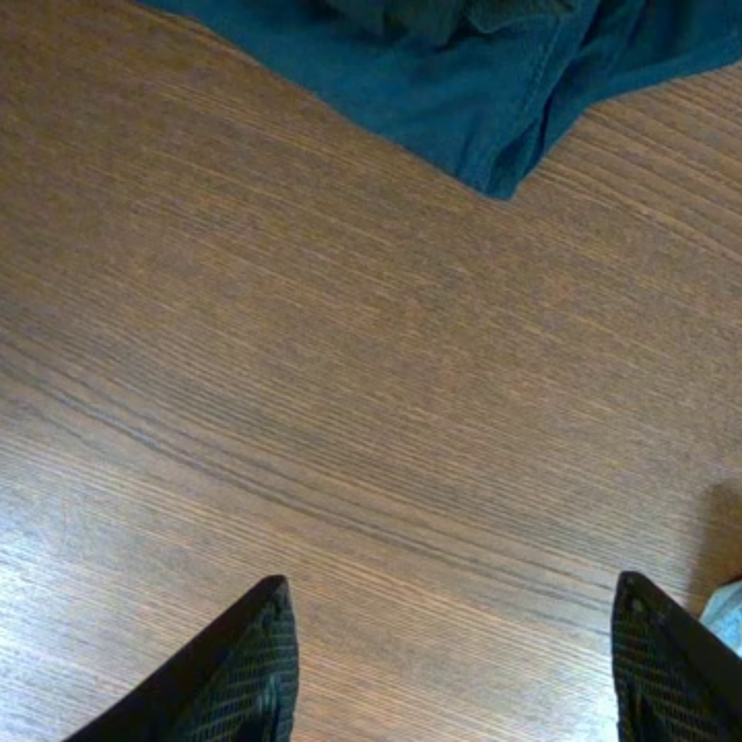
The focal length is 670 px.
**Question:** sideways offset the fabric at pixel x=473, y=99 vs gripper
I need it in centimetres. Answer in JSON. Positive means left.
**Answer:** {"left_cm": -0.4}

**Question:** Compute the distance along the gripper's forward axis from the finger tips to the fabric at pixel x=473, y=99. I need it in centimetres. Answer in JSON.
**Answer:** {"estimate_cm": 16.6}

